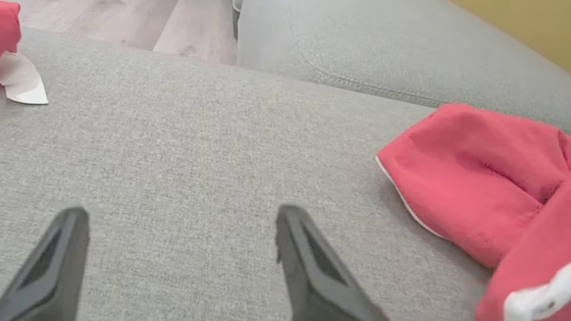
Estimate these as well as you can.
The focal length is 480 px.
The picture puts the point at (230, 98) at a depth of 14.6 inches.
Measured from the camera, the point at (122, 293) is 7.3 inches away.
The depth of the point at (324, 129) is 14.2 inches.
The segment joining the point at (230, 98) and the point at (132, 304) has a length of 8.5 inches.
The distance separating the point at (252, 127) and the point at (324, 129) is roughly 2.2 inches.
